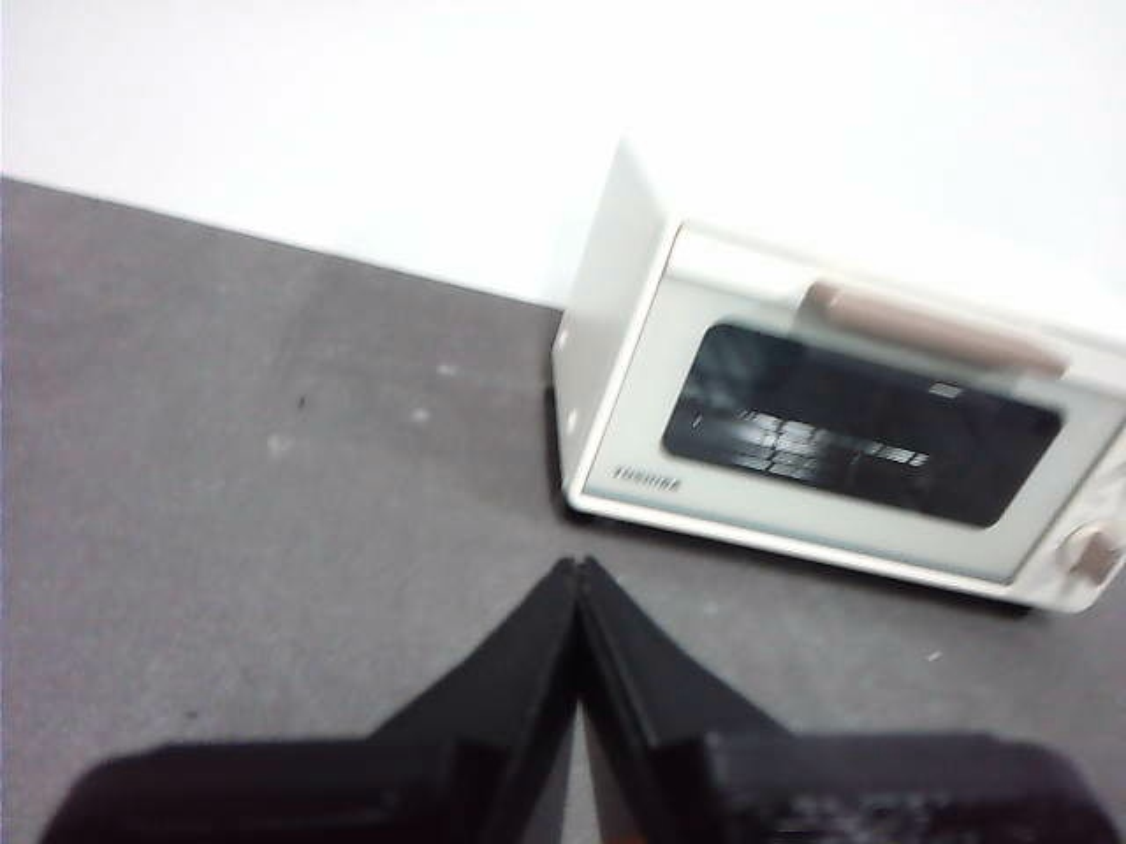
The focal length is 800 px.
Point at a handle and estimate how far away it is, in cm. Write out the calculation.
Location: (870, 315)
Edge pixels: (806, 296), (1064, 370)
Size in the image = sqrt((1064 - 806)**2 + (370 - 296)**2) = 268 px
Physical size ~ 13.7 cm
Distance from the camera = focal length * physical size / size in the image = 800 * 13.7 / 268 = 40.9 cm
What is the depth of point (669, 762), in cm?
6.3
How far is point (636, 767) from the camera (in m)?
0.078
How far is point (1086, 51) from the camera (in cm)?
68.6
